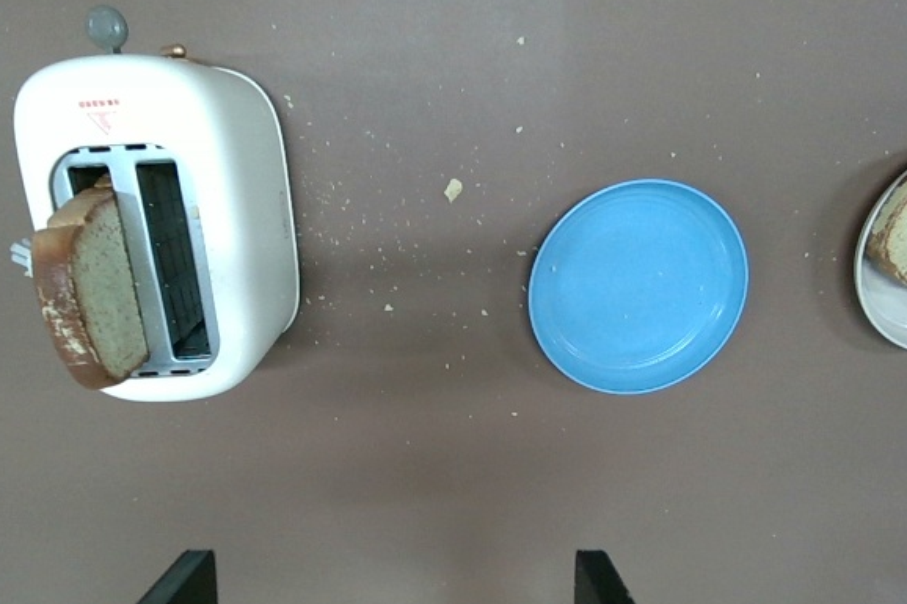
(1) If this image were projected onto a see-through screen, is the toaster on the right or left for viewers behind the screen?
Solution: Right.
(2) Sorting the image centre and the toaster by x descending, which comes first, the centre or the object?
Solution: The centre.
